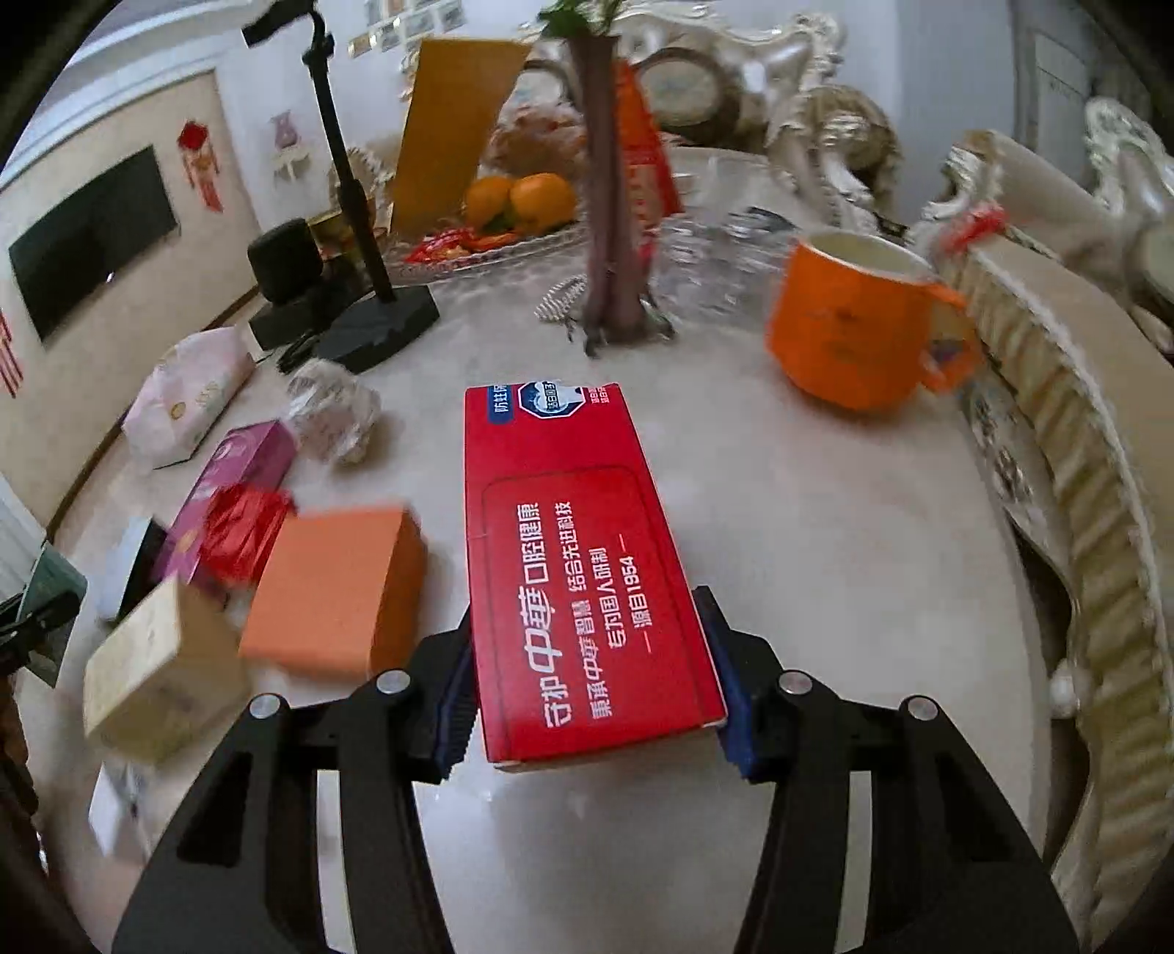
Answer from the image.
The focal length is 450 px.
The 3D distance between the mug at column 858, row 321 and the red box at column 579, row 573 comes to 166 mm.
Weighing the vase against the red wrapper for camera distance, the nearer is the red wrapper.
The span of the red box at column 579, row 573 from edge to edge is 47 mm.
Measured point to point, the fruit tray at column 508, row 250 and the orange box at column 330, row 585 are 323 mm apart.
